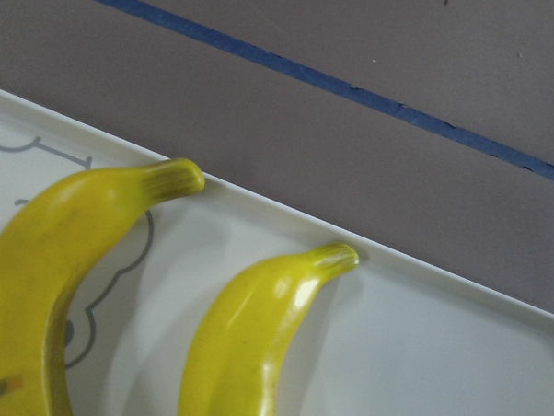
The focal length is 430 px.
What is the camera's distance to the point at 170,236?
21.1 cm

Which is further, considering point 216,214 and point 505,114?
point 505,114

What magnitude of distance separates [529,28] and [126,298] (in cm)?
30.3

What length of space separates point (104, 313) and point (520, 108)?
27.1 centimetres

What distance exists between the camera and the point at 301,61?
248mm

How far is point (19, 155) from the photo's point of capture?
0.669 ft

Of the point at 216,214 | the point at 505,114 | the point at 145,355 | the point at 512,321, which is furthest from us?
the point at 505,114

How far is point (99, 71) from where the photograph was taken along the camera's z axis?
223 mm

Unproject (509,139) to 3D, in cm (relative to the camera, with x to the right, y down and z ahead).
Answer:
(14.4, -4.2, 26.6)

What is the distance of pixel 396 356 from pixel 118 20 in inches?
9.10

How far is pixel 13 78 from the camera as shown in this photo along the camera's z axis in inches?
8.37

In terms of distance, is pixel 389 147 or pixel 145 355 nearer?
pixel 145 355

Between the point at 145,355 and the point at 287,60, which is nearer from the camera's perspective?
the point at 145,355

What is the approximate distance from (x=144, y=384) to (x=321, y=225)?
0.11 m

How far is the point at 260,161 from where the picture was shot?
0.757 feet

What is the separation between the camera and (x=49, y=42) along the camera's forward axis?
0.722ft

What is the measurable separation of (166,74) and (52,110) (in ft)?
0.20

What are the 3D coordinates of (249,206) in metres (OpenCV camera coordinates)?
(-0.014, -0.001, 0.218)

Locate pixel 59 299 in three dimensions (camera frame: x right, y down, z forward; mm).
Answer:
(-86, 36, 168)

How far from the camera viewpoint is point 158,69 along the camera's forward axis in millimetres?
229

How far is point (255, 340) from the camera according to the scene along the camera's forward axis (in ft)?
0.59

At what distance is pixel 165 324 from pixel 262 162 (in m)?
0.10

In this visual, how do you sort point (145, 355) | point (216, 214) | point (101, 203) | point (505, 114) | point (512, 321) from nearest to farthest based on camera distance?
1. point (101, 203)
2. point (145, 355)
3. point (216, 214)
4. point (512, 321)
5. point (505, 114)
